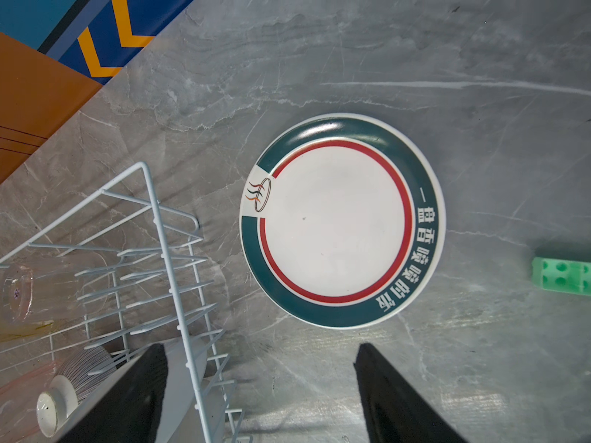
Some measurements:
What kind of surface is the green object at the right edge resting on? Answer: A grey marbled surface
Figure out whether the table at (418, 77) or the spot at (88, 368) is nearer the camera. Answer: table
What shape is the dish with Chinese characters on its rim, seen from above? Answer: It is round.
quick q: pixel (101, 19) under 20 inches from the cam? Yes or no? Answer: yes
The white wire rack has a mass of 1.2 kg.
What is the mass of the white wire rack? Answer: The white wire rack has a mass of 1.2 kg.
Give me the range from the camera to the spot at (337, 222). Use inches. Just the number. Answer: 9.6
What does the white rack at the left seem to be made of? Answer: Coated metal wire
